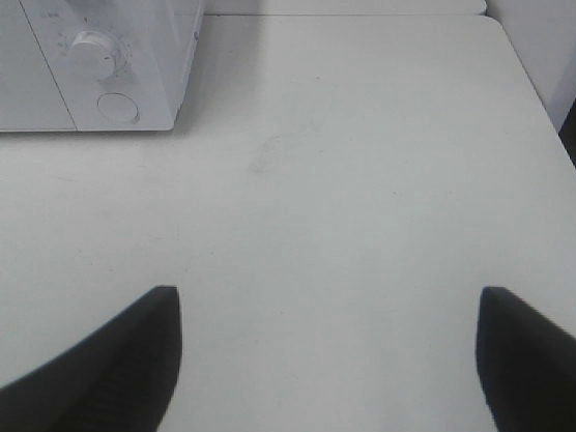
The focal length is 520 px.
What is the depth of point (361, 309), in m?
0.402
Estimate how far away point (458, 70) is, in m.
0.622
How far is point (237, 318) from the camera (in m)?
0.395
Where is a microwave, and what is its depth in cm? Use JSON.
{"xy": [99, 31], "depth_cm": 43.1}
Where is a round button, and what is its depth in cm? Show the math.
Pixel: (118, 108)
Edge pixels: (98, 108), (137, 108)
Apparent size = 137 - 98 = 39 px
Actual size ~ 3.5 cm
Distance from the camera = focal length * actual size / apparent size = 520 * 3.5 / 39 = 46.7 cm
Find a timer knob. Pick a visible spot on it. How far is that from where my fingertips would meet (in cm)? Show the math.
Where the fingertips would meet: pixel (332, 322), depth ~ 12.0 cm
Timer knob: pixel (95, 57), depth ~ 43.0 cm
Forward = object depth - fingertip depth = 43.0 - 12.0 = 31.0 cm
Right of the fingertips ~ -19.4 cm
Down from the fingertips ~ -13.8 cm
Straight-line distance = sqrt(forward**2 + right**2 + down**2) = sqrt(31.0**2 + (-19.4)**2 + (-13.8)**2) = 39.1 cm
